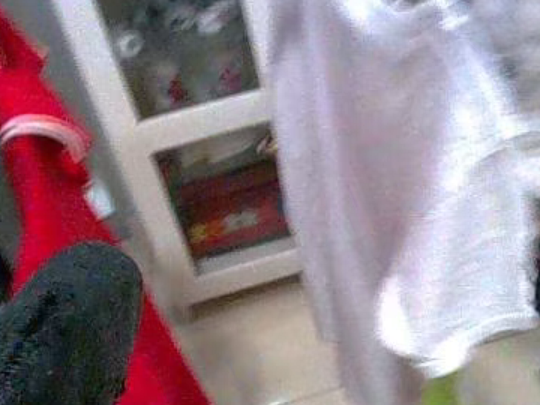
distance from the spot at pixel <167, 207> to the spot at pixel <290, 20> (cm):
66
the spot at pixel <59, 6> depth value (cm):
99
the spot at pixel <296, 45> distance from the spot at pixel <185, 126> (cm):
55
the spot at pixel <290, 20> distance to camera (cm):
61
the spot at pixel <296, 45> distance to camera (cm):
61
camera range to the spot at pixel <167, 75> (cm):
109
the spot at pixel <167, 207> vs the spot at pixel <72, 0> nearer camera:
spot at pixel <72, 0>
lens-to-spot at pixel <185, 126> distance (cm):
113
